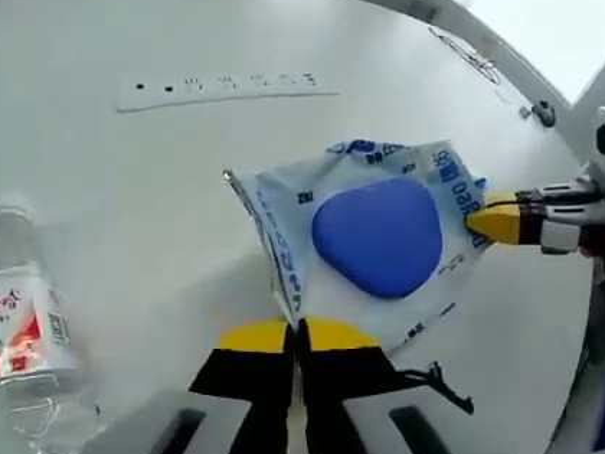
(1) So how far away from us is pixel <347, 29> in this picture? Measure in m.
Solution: ~0.588 meters
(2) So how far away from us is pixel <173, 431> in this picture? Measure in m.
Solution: ~0.053 meters
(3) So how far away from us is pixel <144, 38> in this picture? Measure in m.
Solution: ~0.311 meters
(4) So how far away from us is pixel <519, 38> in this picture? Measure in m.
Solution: ~1.484 meters
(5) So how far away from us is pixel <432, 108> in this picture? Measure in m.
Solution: ~0.499 meters
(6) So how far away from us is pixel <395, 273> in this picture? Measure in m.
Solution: ~0.169 meters
